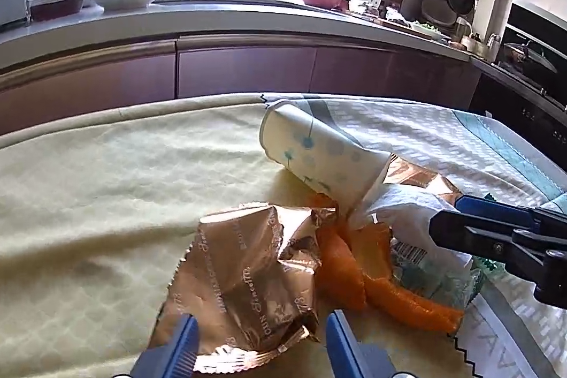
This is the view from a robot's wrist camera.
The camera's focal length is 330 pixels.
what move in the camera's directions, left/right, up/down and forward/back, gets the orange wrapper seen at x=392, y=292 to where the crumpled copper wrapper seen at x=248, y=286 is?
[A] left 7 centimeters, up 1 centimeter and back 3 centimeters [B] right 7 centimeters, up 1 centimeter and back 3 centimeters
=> [A]
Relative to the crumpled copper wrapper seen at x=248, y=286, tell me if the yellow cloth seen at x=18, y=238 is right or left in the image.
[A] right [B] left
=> [B]
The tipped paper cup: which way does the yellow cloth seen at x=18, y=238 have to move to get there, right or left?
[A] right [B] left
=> [A]
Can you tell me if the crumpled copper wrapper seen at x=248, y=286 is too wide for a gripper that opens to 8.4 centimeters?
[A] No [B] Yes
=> [A]
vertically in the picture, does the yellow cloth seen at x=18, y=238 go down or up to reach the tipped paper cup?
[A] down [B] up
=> [B]
